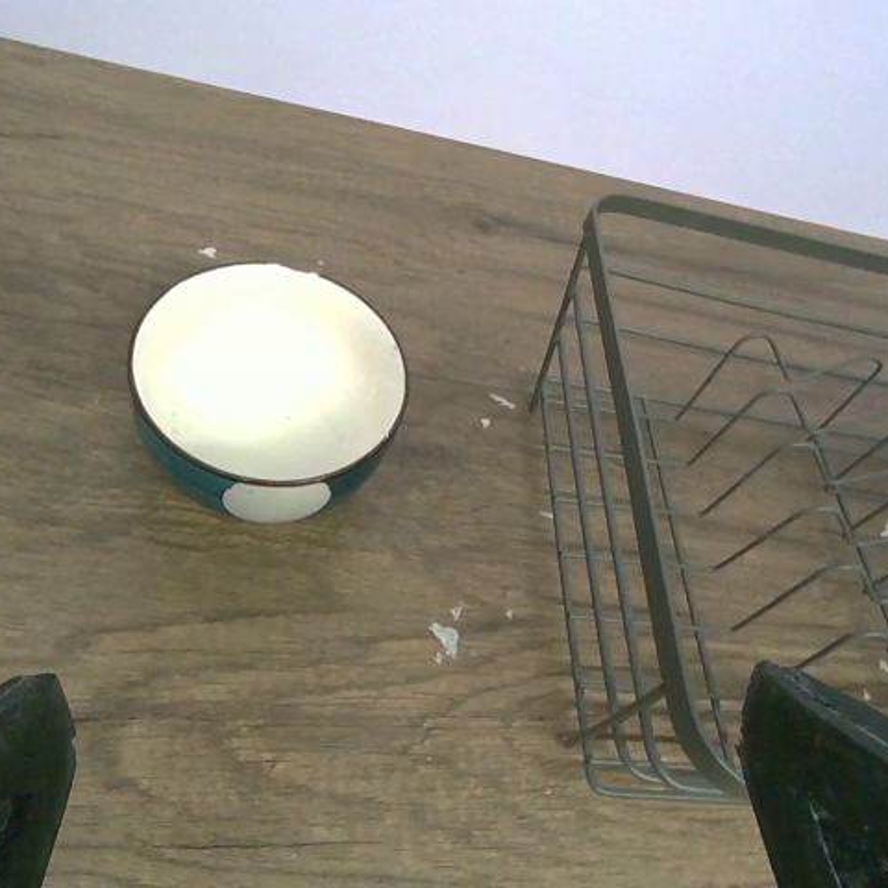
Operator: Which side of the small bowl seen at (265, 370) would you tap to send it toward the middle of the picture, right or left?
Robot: left
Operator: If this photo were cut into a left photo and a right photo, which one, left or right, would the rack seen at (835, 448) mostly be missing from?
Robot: left
